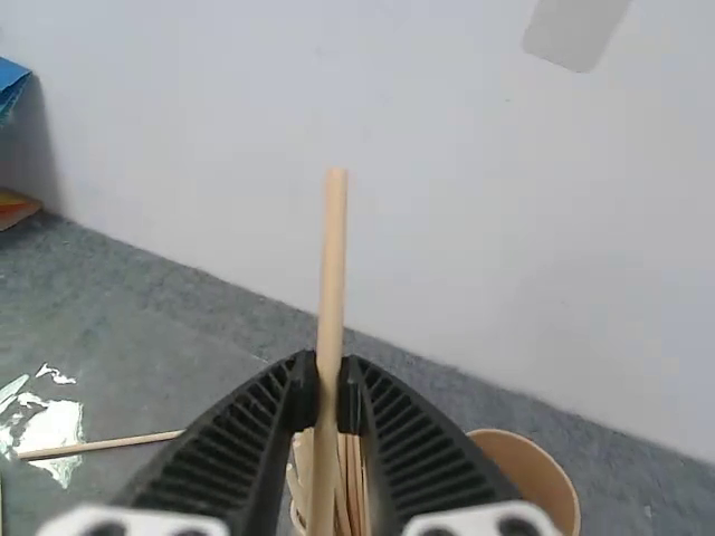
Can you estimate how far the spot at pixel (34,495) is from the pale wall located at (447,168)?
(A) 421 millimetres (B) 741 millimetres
(A) 421 millimetres
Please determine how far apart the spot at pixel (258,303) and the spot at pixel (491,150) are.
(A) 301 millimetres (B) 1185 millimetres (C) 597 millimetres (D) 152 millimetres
(A) 301 millimetres
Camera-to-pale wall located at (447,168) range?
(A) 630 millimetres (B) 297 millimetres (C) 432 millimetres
(C) 432 millimetres
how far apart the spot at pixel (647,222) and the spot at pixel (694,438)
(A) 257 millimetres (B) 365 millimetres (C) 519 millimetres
(A) 257 millimetres
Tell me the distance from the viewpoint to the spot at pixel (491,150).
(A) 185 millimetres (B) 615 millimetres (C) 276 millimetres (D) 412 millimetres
(D) 412 millimetres
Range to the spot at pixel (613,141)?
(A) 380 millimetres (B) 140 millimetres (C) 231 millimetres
(A) 380 millimetres
